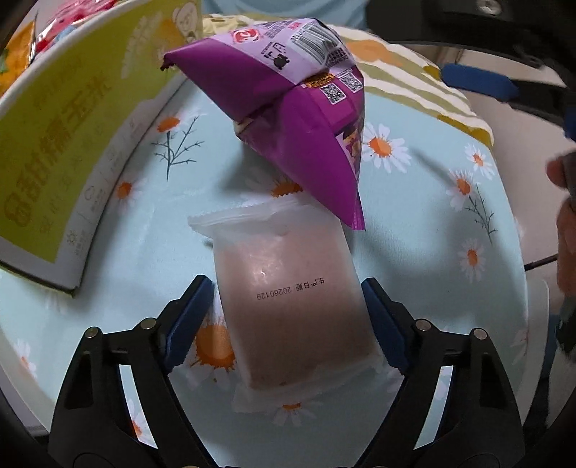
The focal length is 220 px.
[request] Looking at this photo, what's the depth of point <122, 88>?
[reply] Depth: 99 mm.
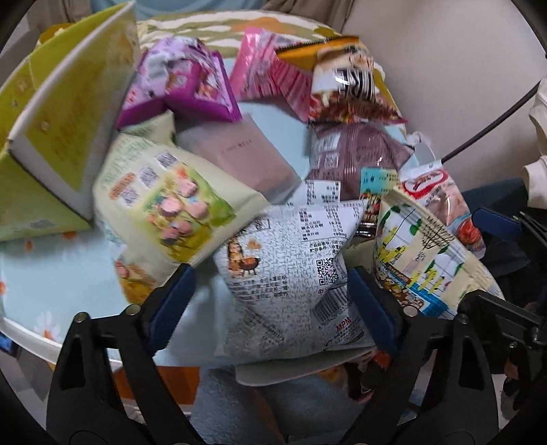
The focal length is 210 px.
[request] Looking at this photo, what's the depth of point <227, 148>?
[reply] Depth: 173 mm.
